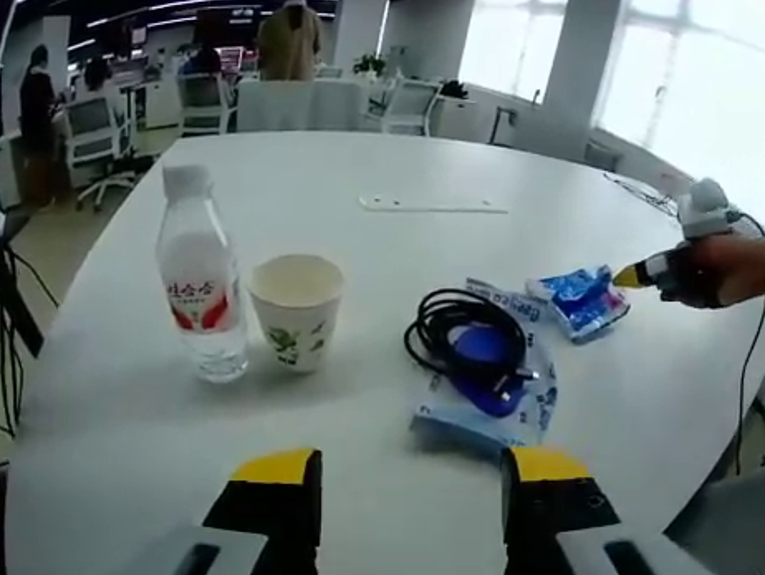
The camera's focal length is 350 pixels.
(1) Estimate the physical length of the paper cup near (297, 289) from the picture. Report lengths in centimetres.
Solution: about 8.8 centimetres
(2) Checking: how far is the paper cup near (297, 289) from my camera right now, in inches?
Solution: about 10.7 inches
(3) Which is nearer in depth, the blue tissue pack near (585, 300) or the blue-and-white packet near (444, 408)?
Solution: the blue-and-white packet
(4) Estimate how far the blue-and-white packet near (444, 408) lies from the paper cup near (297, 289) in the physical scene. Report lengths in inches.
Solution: about 5.9 inches
